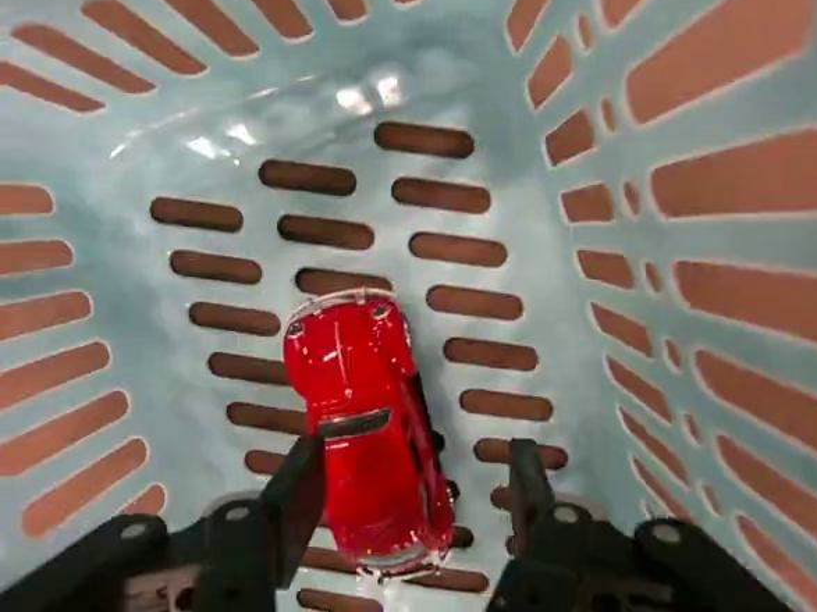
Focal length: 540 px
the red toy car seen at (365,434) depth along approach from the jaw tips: 23 millimeters
